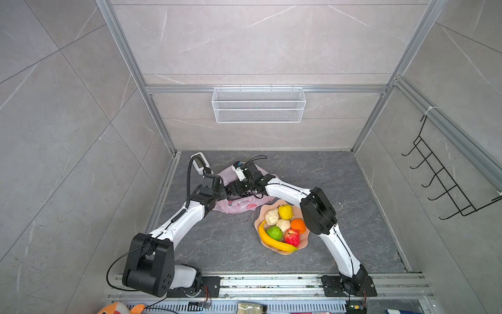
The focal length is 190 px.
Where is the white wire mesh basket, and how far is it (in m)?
(227, 107), 0.901 m
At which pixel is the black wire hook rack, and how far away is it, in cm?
(465, 207), 59.3 cm
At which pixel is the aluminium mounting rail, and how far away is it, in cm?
(299, 294), 74.2 cm
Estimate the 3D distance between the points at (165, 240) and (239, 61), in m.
0.780
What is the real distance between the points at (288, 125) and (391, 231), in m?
0.757
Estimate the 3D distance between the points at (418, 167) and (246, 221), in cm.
77.4
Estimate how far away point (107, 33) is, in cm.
72.8
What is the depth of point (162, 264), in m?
0.415
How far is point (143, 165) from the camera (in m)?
0.946
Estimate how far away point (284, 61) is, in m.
0.851
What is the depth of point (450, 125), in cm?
64.8
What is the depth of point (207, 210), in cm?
63.7
